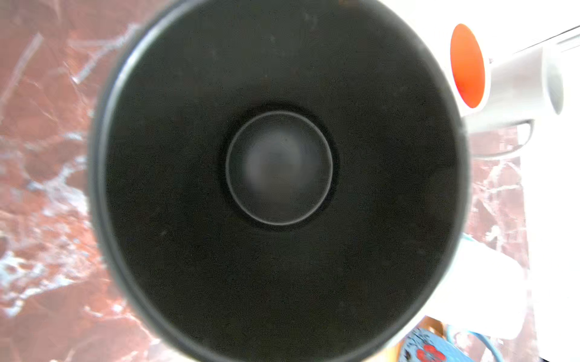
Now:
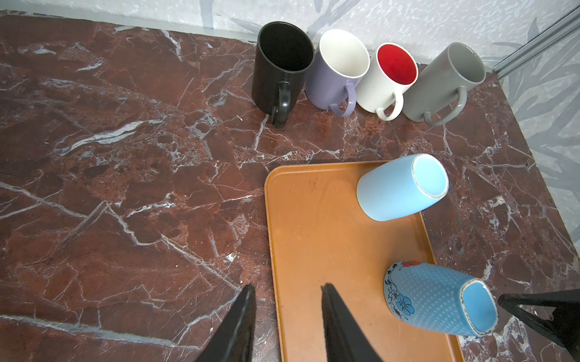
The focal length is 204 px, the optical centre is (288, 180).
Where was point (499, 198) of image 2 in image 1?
[494, 228]
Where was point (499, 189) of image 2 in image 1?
[495, 218]
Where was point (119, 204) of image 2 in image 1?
out of view
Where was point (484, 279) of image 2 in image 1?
hidden
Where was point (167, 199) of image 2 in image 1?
out of view
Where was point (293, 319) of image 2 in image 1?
out of view
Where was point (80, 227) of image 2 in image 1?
out of view
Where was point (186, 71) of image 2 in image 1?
[13, 14]
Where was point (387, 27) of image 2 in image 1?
out of view
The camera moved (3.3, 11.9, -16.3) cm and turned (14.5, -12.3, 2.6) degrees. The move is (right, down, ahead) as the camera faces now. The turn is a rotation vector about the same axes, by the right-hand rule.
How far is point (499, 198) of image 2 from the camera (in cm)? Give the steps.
Same point in image 1: (494, 228)
Lens distortion: small
Without the rotation = (494, 228) rotated by (-14.5, 12.3, -2.6) degrees = (650, 300)
Parallax in x = 650 − 499 = 151 px
Pixels from centre = 650 − 288 = 362 px
Depth = (focal length × move right − pixels from centre × move ahead) ÷ parallax = (204 × 3.3 − 362 × (-16.3)) ÷ 151 = (673.2 − (-5900.6)) ÷ 151 = 6573.8 ÷ 151 = 43.5 cm
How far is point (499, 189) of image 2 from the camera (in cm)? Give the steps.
Same point in image 1: (495, 218)
Lens distortion: small
Without the rotation = (495, 218) rotated by (-14.5, 12.3, -2.6) degrees = (646, 284)
Parallax in x = 646 − 499 = 147 px
Pixels from centre = 646 − 288 = 358 px
Depth = (focal length × move right − pixels from centre × move ahead) ÷ parallax = (204 × 3.3 − 358 × (-16.3)) ÷ 147 = (673.2 − (-5835.4)) ÷ 147 = 6508.6 ÷ 147 = 44.3 cm
